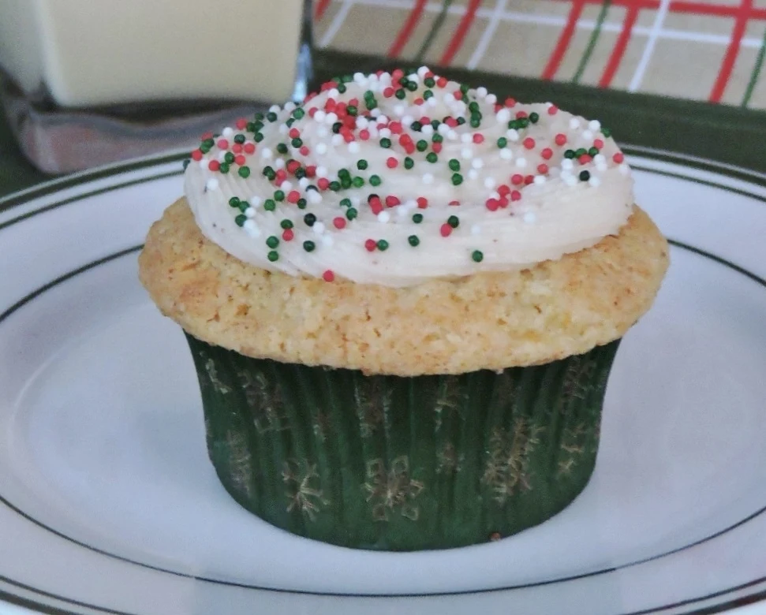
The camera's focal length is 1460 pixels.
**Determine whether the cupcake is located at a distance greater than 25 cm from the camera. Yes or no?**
No

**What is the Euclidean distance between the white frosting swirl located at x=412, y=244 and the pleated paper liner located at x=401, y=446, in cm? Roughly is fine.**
3 cm

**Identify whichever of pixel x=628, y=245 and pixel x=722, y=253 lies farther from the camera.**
Pixel x=722, y=253

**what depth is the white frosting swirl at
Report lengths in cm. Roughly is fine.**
19 cm

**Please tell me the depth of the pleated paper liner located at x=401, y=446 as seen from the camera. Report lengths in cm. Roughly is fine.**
20 cm

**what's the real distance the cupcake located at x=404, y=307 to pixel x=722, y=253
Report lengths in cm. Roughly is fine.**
9 cm

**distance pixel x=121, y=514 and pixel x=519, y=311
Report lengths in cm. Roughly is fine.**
7 cm

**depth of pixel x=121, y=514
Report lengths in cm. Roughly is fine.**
21 cm

